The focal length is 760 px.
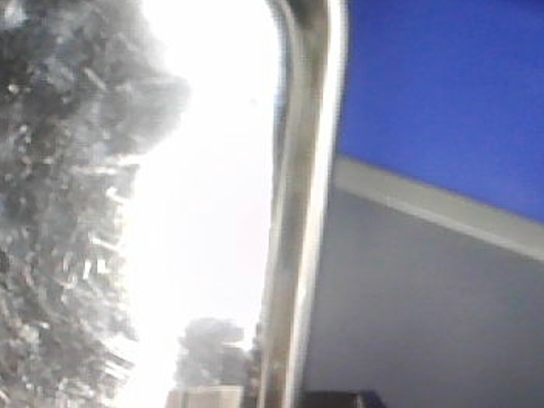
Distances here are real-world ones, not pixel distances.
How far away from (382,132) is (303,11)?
0.30 metres

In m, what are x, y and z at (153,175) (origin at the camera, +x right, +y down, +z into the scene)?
(-0.022, -0.005, 0.142)

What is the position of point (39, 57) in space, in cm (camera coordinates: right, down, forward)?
(-4.5, -2.8, 15.0)

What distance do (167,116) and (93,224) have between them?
0.03 meters

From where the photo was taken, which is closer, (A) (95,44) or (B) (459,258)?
(A) (95,44)

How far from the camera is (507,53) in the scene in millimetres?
366

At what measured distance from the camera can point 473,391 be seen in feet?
1.25

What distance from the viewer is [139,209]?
143 millimetres

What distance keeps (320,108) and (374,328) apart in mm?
288

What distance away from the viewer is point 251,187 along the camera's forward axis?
140mm

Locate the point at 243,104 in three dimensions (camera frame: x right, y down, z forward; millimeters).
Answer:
(-5, -18, 139)

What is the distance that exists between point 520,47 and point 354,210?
0.445 ft

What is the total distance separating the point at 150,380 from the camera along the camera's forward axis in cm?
14.5

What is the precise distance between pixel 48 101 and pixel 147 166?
0.03 metres

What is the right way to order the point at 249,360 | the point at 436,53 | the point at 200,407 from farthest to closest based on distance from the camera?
1. the point at 436,53
2. the point at 249,360
3. the point at 200,407

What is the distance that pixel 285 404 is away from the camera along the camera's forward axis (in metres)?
0.11

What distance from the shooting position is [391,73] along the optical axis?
1.326 ft

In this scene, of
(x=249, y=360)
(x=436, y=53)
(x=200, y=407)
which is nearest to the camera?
(x=200, y=407)

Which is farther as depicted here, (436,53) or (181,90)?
(436,53)

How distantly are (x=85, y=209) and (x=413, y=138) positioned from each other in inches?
12.07

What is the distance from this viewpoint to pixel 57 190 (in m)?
0.14

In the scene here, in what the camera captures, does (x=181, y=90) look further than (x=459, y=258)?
No

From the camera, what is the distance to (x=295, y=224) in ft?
0.45
